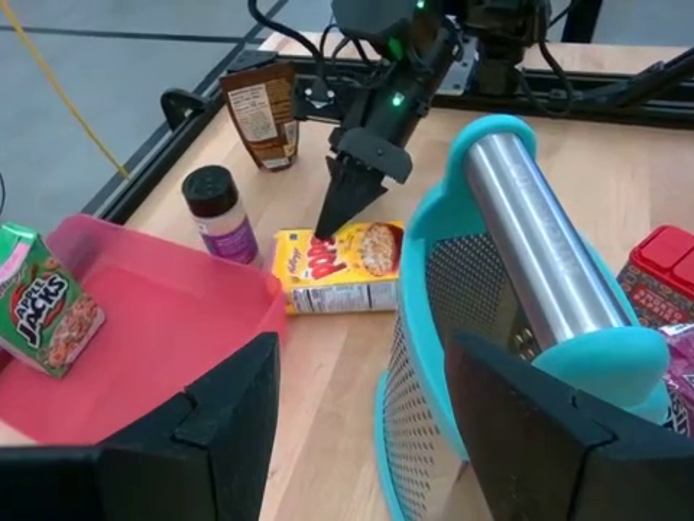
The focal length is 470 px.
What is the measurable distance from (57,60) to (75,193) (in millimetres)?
1455

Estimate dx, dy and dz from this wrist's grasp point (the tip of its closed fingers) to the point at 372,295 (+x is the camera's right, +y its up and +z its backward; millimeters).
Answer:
(18, -10, -285)

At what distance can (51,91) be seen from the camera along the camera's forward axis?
258.9 centimetres

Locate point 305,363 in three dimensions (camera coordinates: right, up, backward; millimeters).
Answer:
(-35, -87, -392)

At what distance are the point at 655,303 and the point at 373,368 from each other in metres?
0.210

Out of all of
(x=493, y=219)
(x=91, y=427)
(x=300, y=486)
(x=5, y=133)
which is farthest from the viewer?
(x=5, y=133)

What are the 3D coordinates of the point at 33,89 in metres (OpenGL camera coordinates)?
(-1.850, 1.013, -2.636)

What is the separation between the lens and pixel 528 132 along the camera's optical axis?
0.185 metres

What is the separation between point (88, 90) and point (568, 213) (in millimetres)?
2794

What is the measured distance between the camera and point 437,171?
533mm

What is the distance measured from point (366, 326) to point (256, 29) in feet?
9.224

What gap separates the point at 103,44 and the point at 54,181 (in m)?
1.352

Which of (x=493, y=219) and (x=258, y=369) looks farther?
(x=493, y=219)

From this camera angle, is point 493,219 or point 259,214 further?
point 259,214

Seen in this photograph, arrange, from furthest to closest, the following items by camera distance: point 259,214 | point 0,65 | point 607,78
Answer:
point 0,65, point 607,78, point 259,214

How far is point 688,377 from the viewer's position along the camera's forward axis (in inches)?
9.61

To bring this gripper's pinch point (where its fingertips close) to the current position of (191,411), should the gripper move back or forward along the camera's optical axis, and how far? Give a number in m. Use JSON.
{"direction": "back", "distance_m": 0.044}

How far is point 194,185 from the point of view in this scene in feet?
1.272

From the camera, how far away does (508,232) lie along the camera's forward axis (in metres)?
0.161

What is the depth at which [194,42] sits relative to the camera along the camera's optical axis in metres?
2.746

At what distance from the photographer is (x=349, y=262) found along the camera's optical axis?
401 mm

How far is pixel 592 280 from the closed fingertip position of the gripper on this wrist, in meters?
0.077

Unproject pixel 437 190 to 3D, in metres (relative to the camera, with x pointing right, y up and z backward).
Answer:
(0.039, 0.030, -0.206)

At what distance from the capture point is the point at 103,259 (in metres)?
0.480

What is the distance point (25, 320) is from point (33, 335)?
0.017 m

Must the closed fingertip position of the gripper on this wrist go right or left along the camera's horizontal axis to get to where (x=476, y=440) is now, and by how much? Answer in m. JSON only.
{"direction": "right", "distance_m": 0.022}

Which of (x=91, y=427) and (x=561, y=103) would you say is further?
(x=561, y=103)
